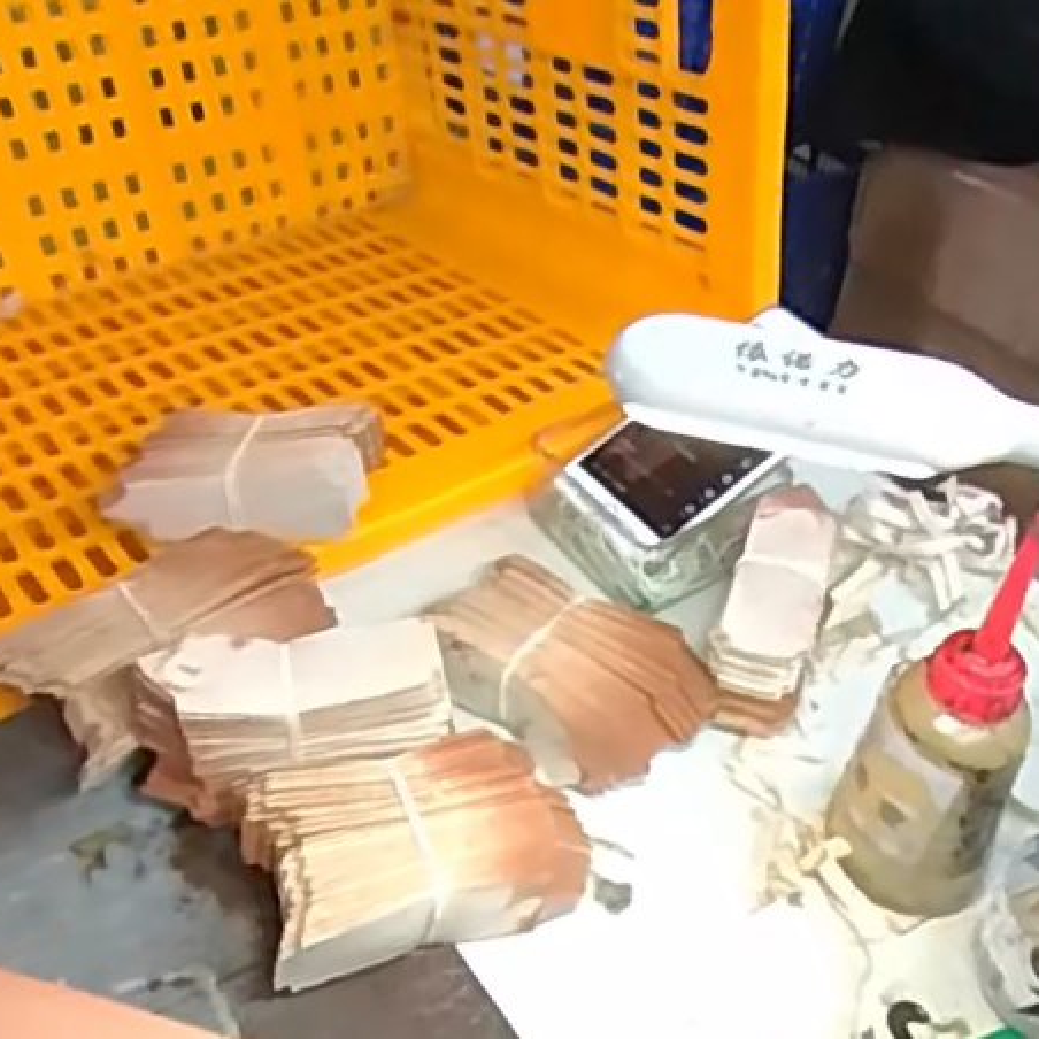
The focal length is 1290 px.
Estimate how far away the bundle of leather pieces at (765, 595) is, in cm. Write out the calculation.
Endpoints: (807, 484), (730, 730)
Real size ≈ 11.8 cm
Apparent size = √((807 − 730)² + (730 − 484)²) = 258 px
Distance from the camera = focal length × real size / apparent size = 1290 × 11.8 / 258 = 59.0 cm
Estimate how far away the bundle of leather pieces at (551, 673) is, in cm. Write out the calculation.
Endpoints: (466, 585), (685, 742)
Real size ≈ 11.7 cm
Apparent size = √((685 − 466)² + (742 − 585)²) = 269 px
Distance from the camera = focal length × real size / apparent size = 1290 × 11.7 / 269 = 56.1 cm
